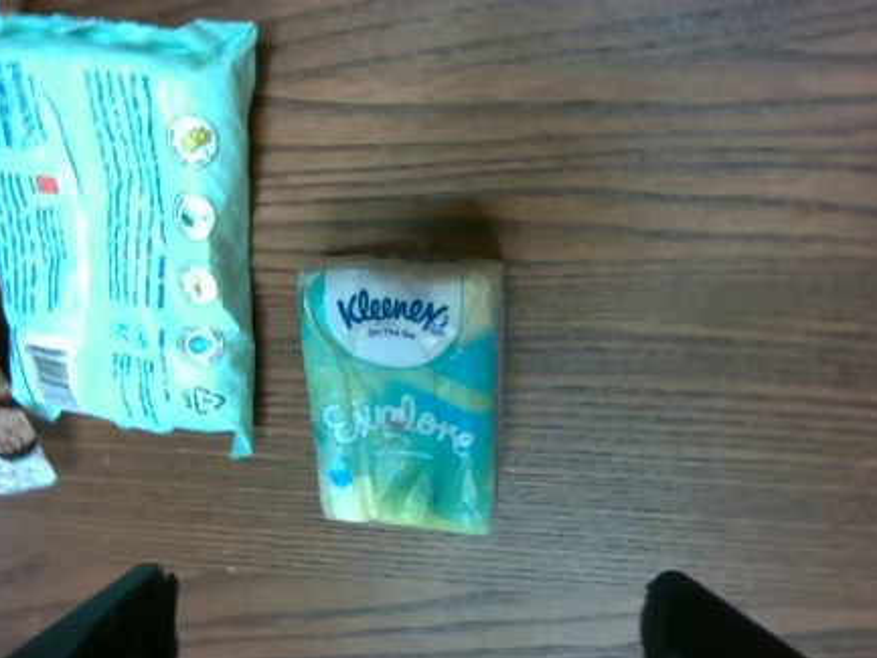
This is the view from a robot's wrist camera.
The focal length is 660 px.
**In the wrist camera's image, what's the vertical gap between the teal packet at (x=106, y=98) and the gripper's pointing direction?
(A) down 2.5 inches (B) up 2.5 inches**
(B) up 2.5 inches

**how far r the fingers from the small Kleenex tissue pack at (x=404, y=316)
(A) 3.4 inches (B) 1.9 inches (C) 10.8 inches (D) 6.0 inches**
(A) 3.4 inches

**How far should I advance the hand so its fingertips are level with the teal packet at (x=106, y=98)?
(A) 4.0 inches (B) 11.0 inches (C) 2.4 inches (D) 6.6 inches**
(A) 4.0 inches

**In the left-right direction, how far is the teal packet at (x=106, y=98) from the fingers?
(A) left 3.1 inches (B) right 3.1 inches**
(A) left 3.1 inches

